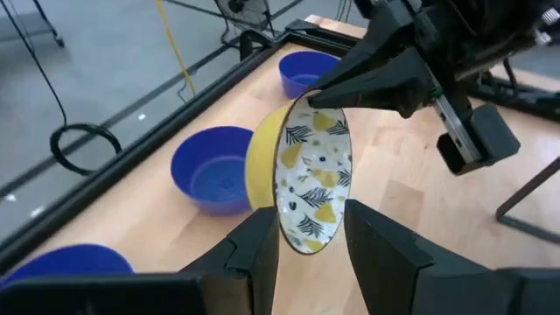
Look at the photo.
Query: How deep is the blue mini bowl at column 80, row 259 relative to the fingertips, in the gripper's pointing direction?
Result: Around 0.115 metres.
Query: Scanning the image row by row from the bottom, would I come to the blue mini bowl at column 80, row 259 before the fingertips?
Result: Yes.
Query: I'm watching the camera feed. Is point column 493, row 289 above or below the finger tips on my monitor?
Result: Below.
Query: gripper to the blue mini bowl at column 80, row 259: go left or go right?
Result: Left.
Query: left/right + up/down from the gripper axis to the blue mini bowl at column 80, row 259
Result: 0.196 metres to the left; 0.119 metres down.
